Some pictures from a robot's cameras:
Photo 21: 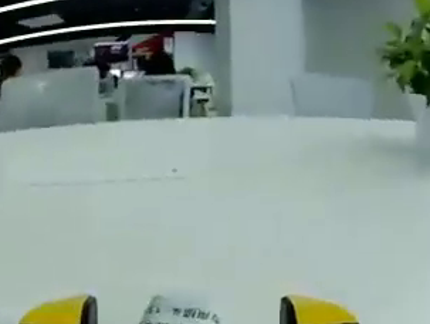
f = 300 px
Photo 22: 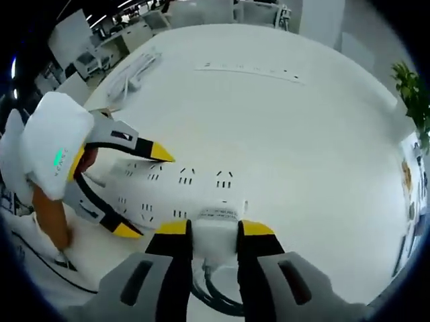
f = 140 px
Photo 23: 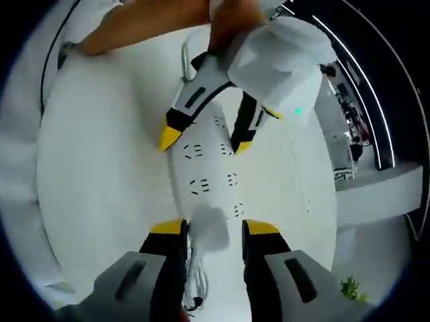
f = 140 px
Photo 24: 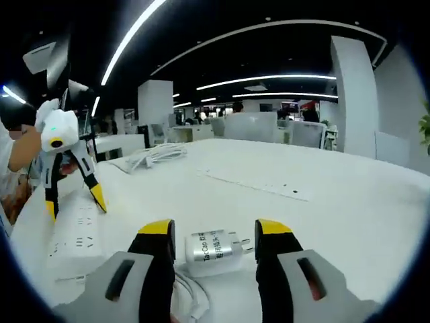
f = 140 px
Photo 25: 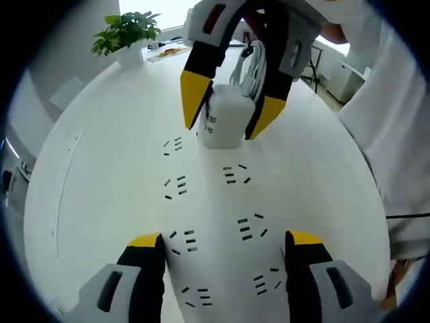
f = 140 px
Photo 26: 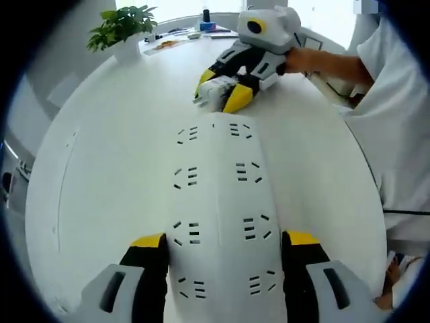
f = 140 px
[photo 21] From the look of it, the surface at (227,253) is 219 millimeters from the camera.
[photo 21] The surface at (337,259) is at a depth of 207 millimeters.
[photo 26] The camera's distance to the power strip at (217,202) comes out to 100 millimeters.
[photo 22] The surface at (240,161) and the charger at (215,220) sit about 112 millimeters from each other.
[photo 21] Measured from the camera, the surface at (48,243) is 219 millimeters away.
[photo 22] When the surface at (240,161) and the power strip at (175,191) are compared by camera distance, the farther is the surface at (240,161).
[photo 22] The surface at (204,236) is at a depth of 88 millimeters.
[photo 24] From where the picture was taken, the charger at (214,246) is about 100 millimeters away.
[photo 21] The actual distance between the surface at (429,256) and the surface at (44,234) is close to 337 millimeters.
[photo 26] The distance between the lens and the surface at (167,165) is 149 millimeters.
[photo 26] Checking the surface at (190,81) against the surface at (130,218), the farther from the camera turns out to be the surface at (190,81).
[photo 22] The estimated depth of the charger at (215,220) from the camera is 96 millimeters.
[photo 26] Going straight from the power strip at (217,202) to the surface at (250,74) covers 160 millimeters.
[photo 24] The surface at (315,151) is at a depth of 586 millimeters.
